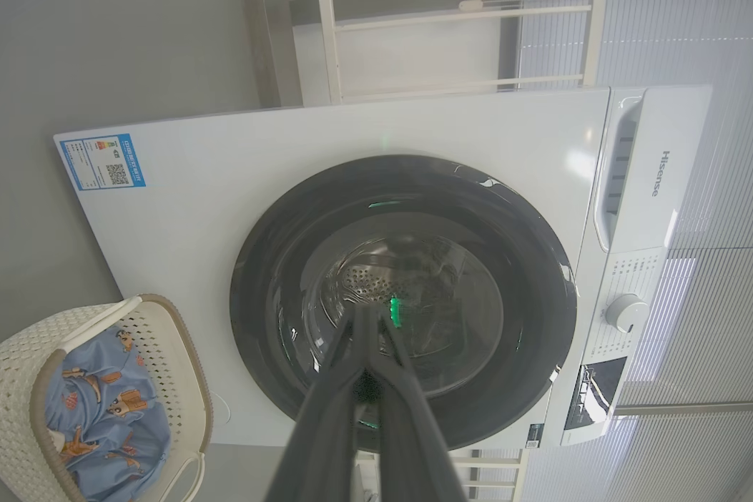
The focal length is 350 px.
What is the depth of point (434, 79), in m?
1.054
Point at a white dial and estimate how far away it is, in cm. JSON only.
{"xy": [626, 312], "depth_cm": 45.9}
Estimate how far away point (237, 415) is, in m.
0.627
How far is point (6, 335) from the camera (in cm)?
39.0
